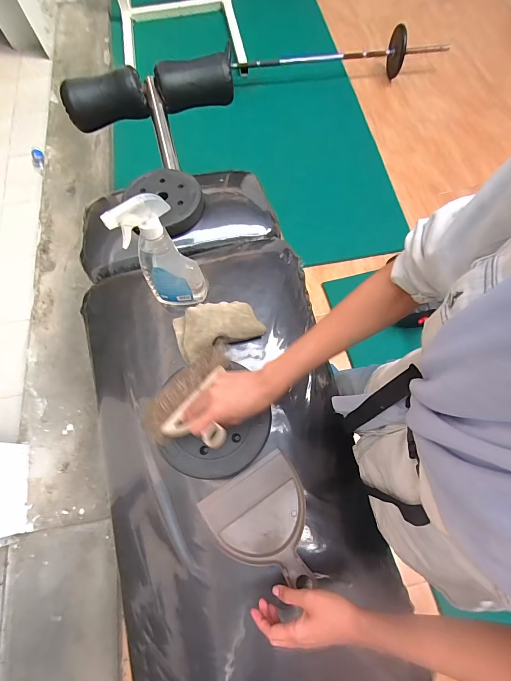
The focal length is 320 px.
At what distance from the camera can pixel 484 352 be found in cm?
17.1

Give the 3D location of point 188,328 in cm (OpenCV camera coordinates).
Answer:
(-11.6, -2.0, 56.9)

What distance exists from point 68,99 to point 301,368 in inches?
42.55

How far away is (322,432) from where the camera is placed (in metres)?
0.61

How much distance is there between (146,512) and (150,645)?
18.5 centimetres

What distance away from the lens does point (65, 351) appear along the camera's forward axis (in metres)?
1.27

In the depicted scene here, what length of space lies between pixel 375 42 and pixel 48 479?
259.0cm

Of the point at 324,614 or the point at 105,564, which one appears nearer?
the point at 324,614

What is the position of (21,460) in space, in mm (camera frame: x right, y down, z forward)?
(-827, 425, 1138)

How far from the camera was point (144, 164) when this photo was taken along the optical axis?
138.1cm

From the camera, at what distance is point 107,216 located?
427 mm

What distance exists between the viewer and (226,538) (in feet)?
1.59

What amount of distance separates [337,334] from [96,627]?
1191mm

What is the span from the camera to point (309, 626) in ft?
1.17

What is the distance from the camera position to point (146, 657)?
1.540ft

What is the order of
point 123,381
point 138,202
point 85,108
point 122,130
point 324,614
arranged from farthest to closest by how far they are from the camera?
point 122,130
point 85,108
point 123,381
point 138,202
point 324,614

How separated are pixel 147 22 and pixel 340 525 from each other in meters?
2.69

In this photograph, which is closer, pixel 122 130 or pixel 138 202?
pixel 138 202

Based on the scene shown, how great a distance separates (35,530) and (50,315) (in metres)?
0.78

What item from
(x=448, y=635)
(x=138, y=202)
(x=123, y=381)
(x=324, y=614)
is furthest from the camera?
(x=123, y=381)

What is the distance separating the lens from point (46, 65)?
2.05 meters

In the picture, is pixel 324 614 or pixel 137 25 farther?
pixel 137 25

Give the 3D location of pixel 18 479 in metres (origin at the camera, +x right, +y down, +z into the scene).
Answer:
(-0.825, 0.489, 1.122)
